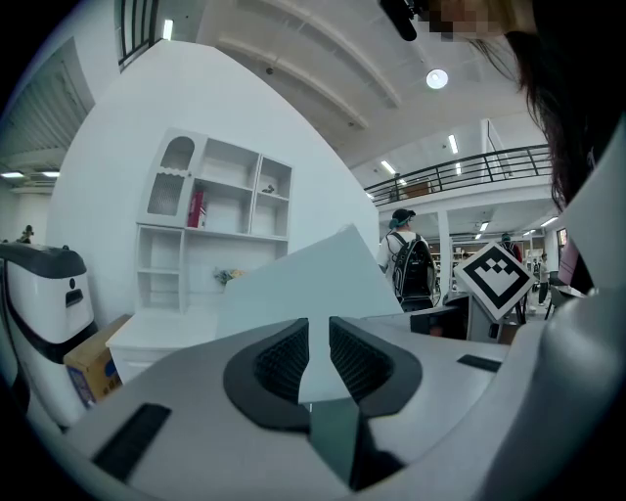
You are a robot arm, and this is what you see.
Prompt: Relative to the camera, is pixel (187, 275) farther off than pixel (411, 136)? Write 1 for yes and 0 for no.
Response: 0

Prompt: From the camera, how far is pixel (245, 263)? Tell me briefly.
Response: About 44.3 inches.

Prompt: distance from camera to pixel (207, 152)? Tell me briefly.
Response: Somewhere near 34.3 inches.

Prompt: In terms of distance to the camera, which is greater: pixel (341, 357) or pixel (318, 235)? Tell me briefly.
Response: Pixel (318, 235) is deeper.

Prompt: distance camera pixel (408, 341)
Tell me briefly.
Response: That's 2.6 inches.

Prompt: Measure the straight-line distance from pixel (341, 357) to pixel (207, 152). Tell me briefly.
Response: I get 55.4 inches.

